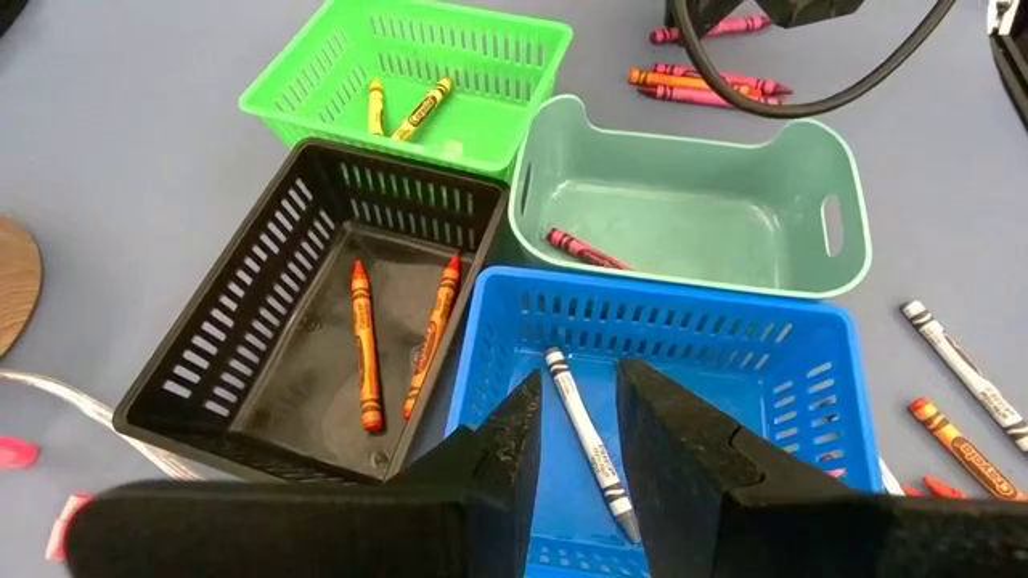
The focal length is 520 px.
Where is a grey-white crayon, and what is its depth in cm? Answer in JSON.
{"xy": [612, 488], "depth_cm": 22.1}
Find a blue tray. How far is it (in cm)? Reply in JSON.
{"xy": [762, 352], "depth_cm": 23.3}
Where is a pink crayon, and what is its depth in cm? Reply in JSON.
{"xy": [575, 248], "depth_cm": 27.9}
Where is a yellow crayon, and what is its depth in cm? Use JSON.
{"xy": [434, 98], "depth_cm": 32.7}
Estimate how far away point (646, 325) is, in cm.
23.0
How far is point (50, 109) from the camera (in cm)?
35.0
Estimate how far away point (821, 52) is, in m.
0.365
